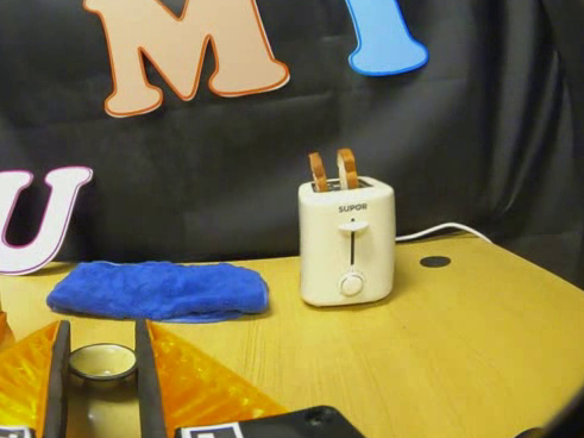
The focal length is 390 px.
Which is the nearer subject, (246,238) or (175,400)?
(175,400)

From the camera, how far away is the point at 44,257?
2.154 ft

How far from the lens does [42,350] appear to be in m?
0.101

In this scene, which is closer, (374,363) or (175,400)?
(175,400)

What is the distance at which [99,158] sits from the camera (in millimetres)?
698

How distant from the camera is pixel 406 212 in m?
0.747

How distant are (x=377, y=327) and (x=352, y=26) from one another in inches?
23.03

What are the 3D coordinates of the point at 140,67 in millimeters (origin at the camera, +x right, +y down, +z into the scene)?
(-280, -340, 650)

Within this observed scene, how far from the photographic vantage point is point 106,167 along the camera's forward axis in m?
0.703

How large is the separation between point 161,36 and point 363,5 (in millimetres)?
423

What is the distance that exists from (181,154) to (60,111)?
292 mm

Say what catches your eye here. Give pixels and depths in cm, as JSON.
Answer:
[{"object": "teacup lid", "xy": [101, 423], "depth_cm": 9.0}]

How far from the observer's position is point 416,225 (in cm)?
75.7

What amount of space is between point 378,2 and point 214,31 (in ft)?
1.150

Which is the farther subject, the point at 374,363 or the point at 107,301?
the point at 107,301

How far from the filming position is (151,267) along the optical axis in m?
0.598

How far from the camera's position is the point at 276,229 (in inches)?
29.87

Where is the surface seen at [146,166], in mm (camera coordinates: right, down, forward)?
(-286, -119, 709)
